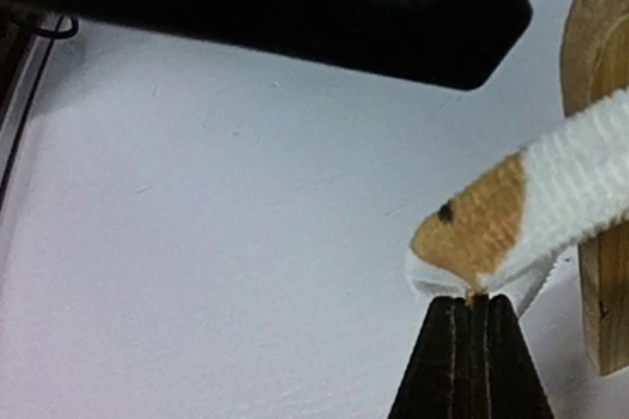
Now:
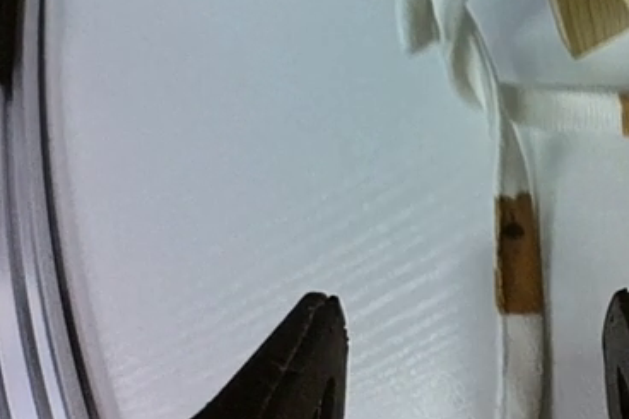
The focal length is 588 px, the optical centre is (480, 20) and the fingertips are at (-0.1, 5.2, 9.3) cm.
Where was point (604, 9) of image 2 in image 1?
out of view
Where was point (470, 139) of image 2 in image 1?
out of view
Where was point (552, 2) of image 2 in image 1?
[592, 322]
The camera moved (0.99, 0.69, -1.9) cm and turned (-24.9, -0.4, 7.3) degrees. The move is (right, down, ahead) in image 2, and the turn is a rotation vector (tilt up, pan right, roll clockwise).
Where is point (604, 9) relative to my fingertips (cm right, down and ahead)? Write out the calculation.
Same point in image 1: out of view, so can't triangulate
Depth ≈ 14.8 cm
Right of the camera = (x - centre x) · depth / focal length = (604 - 480) · 14.8 / 588 = 3.1 cm
Down from the camera = (y - centre y) · depth / focal length = (9 - 20) · 14.8 / 588 = -0.3 cm
From the fingertips = (right, down, depth) - fingertips = (3.1, -0.3, 14.8) - (-0.1, 5.2, 9.3) = (3.2, -5.5, 5.5) cm
Between the fingers? no
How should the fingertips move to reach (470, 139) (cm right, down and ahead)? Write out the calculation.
Same point in image 1: out of view, so can't triangulate
Depth ≈ 16.3 cm
Right of the camera = (x - centre x) · depth / focal length = (470 - 480) · 16.3 / 588 = -0.3 cm
Down from the camera = (y - centre y) · depth / focal length = (139 - 20) · 16.3 / 588 = 3.3 cm
From the fingertips = (right, down, depth) - fingertips = (-0.3, 3.3, 16.3) - (-0.1, 5.2, 9.3) = (-0.2, -1.9, 7.0) cm
Between the fingers? no
